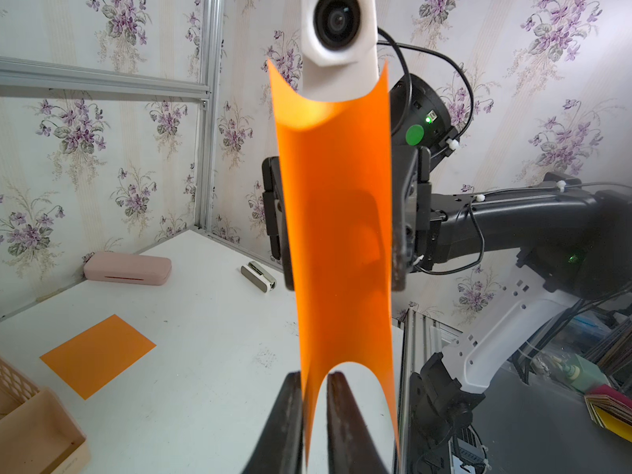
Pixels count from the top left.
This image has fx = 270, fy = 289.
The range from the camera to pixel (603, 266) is 290 mm.
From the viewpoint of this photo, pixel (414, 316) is 771 mm away.
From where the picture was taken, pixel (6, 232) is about 471 mm away.
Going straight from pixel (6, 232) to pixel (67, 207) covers 97 mm.
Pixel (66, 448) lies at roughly 349 mm from the camera.
